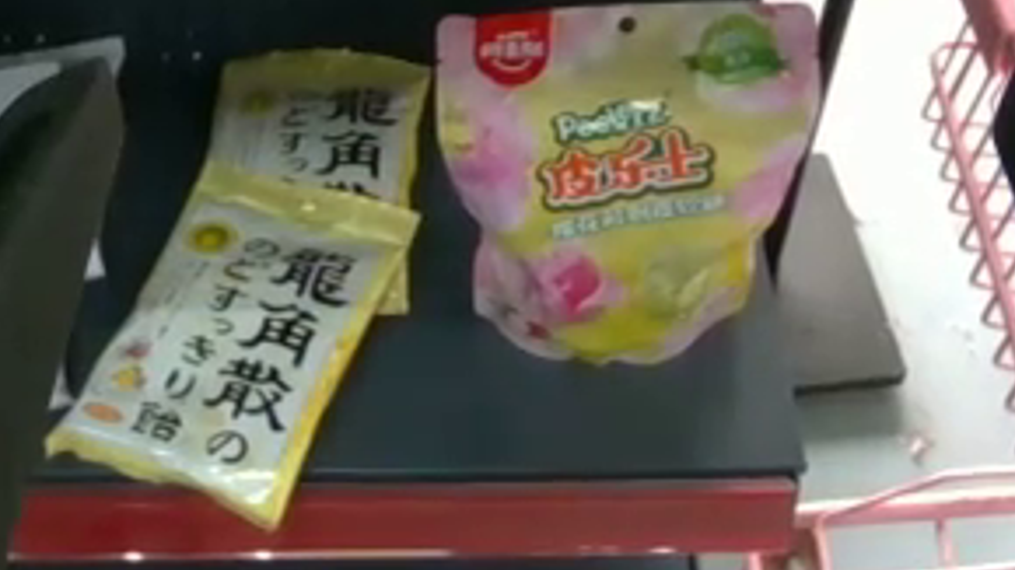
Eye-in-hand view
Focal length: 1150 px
Longest visible extent of the yellow bag? Give it in inches.
Answer: 7.1
